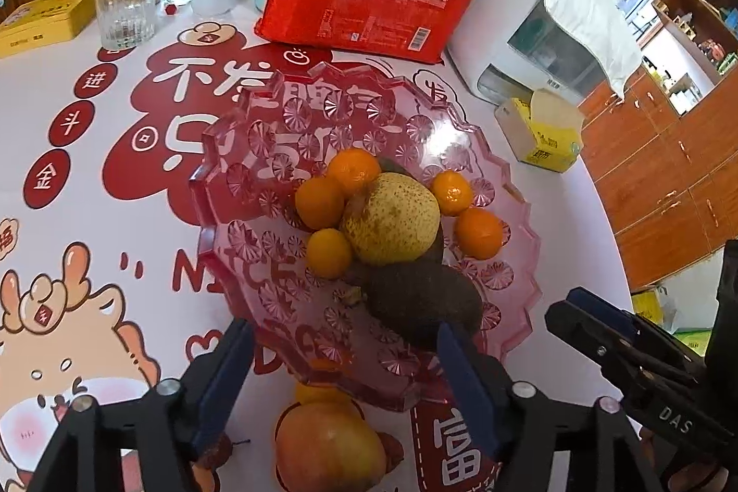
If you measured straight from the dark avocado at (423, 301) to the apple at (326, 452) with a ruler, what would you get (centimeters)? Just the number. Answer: 10.1
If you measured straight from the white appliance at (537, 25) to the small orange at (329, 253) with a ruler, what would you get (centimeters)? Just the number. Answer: 42.7
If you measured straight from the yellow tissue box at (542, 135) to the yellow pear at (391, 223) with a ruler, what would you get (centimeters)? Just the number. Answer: 35.4
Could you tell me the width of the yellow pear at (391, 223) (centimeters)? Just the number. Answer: 6.7
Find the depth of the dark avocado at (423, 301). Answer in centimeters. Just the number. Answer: 18.3
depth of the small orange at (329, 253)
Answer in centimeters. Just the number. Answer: 21.8
